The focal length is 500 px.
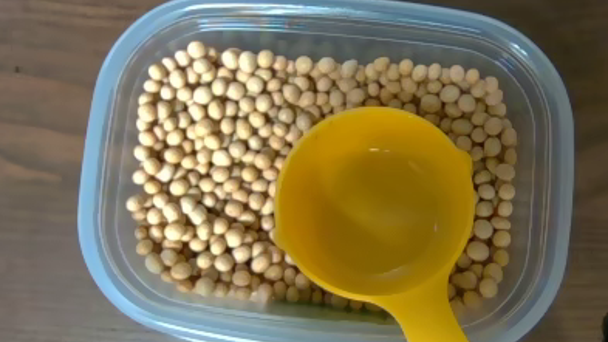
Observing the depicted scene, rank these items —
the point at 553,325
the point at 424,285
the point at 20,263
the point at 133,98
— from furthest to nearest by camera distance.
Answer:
1. the point at 20,263
2. the point at 553,325
3. the point at 133,98
4. the point at 424,285

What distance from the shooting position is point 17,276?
24.2 centimetres

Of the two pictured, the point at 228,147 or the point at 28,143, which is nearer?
the point at 228,147

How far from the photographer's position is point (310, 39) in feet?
0.607

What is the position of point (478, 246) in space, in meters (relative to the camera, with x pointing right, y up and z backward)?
(0.063, -0.027, -0.175)

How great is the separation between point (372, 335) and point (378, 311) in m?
0.014

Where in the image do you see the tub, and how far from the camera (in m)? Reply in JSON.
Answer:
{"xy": [105, 113], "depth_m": 0.174}

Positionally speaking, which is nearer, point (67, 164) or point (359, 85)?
point (359, 85)

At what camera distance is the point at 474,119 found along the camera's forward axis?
18.3 centimetres

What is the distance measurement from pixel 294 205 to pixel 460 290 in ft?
0.218

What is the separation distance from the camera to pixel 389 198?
17.9cm

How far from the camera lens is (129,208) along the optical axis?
0.589 ft

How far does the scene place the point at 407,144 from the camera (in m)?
0.176

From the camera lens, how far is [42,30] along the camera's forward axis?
260 millimetres

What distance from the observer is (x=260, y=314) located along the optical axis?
171 millimetres

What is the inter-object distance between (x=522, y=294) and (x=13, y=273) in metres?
0.226

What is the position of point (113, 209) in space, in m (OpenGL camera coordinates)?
(-0.065, -0.013, -0.175)

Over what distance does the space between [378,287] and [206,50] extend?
105 millimetres

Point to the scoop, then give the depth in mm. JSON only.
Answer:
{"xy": [373, 208], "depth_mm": 180}
